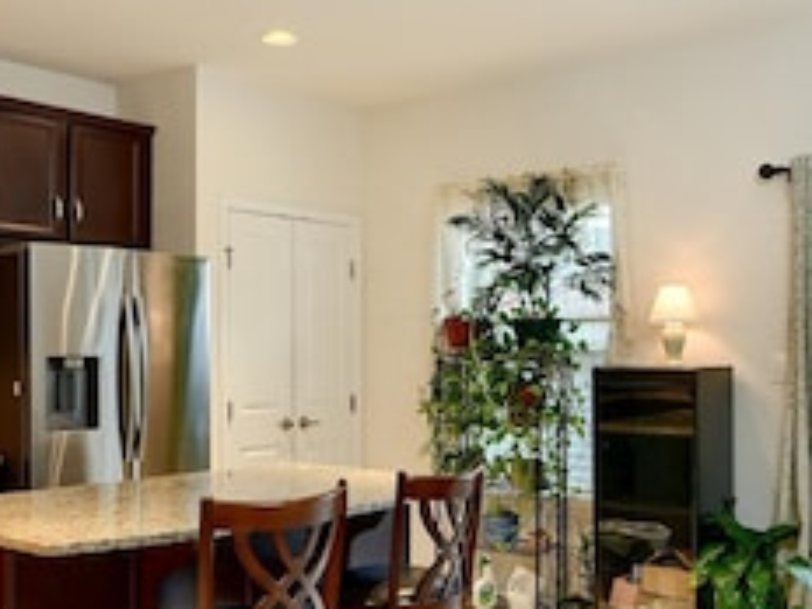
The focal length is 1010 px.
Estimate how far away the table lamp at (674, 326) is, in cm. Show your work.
Endpoints: (684, 285), (666, 359)
Real size ≈ 33.9 cm
Size in pixels = √((684 − 666)² + (359 − 285)²) = 76 px
Depth = focal length × real size ÷ size in pixels = 1010 × 33.9 ÷ 76 = 450.5 cm
